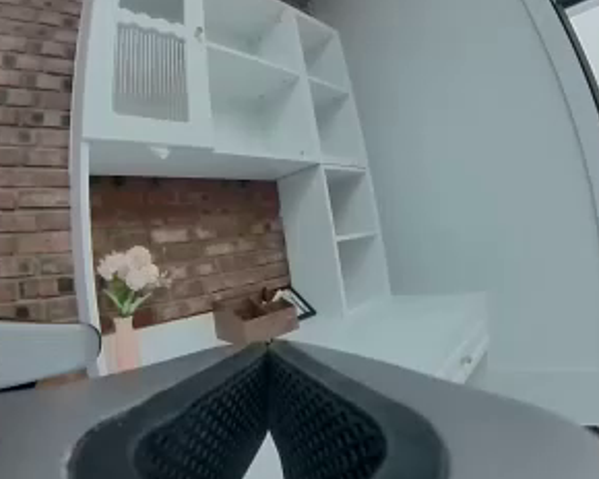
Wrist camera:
### What's the 3D distance the spot at pixel (482, 232) to the spot at pixel (312, 56)? (Unit: meters) Round it.
1.1 meters

### Which is more close to camera, the spot at pixel (414, 100) or the spot at pixel (205, 331)?
The spot at pixel (205, 331)

### Which sits closer to the camera, the spot at pixel (482, 232) or the spot at pixel (54, 149), in this frame?
The spot at pixel (54, 149)

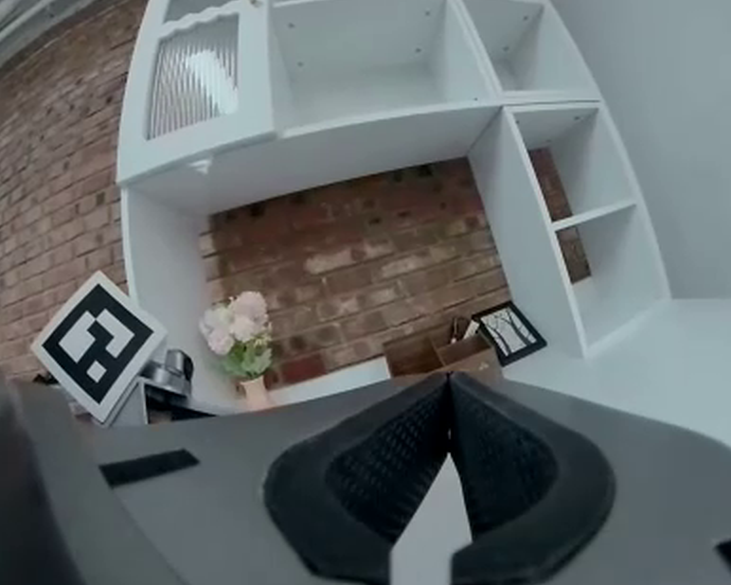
### What's the 3D distance the spot at pixel (553, 247) to the spot at pixel (305, 195)? (Unit: meters) Round it.
0.6 meters

### Which is more close to camera, the spot at pixel (593, 201) or the spot at pixel (553, 247)?
The spot at pixel (553, 247)

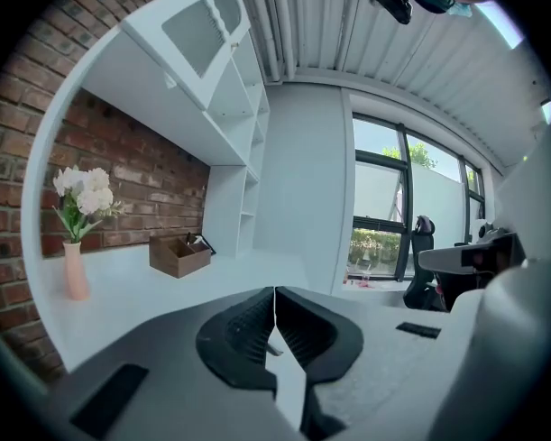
### What's the 3D distance the spot at pixel (197, 195) to the spot at pixel (188, 207)? (Unit: meters) Round it.
0.1 meters

### Which is more close to camera, the spot at pixel (210, 197) or the spot at pixel (319, 218)?
The spot at pixel (210, 197)

